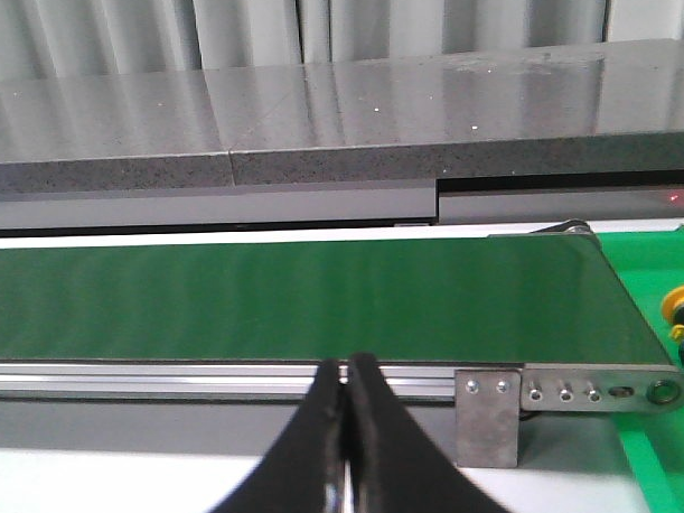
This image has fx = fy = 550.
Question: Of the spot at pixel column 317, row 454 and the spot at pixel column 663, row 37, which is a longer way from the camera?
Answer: The spot at pixel column 663, row 37

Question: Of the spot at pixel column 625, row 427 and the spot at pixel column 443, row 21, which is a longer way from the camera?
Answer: The spot at pixel column 443, row 21

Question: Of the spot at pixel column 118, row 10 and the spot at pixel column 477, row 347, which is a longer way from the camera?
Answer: The spot at pixel column 118, row 10

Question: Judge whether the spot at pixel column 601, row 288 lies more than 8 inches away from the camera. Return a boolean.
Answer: True

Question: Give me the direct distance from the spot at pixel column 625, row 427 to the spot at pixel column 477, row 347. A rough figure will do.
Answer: 3 inches

